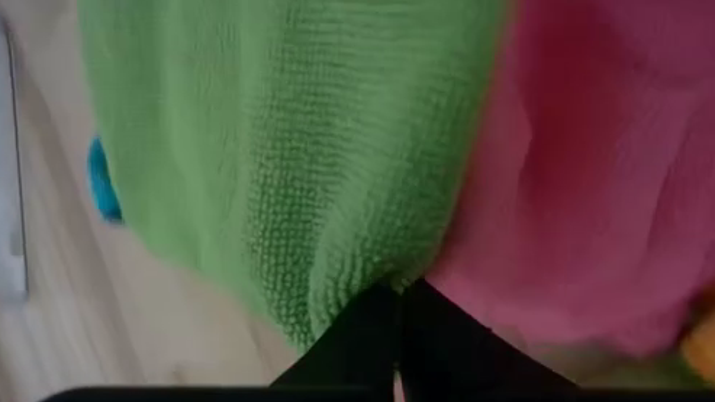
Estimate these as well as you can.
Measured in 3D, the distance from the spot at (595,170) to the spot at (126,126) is 16.5 centimetres.
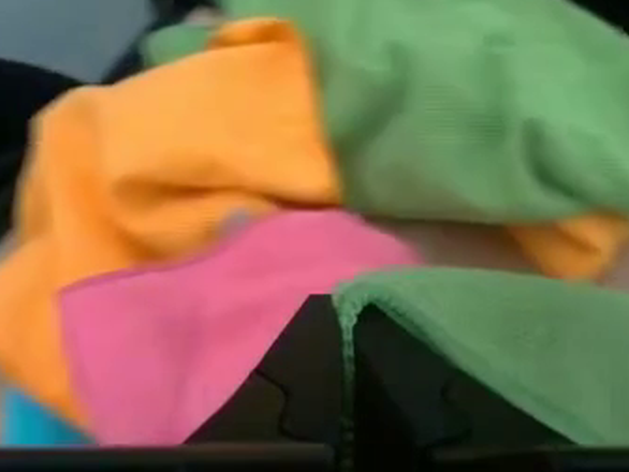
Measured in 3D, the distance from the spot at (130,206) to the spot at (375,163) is 11.3 centimetres.
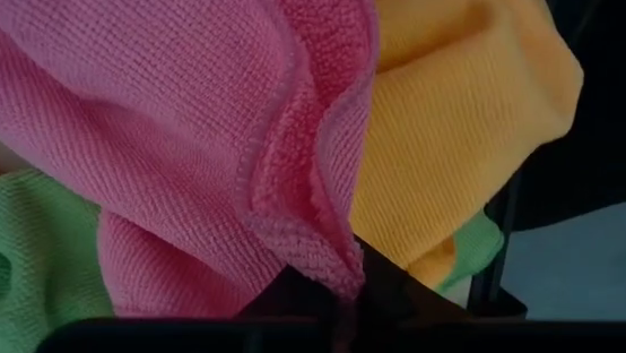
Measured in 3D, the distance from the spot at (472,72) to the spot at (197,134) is 9.3 centimetres.
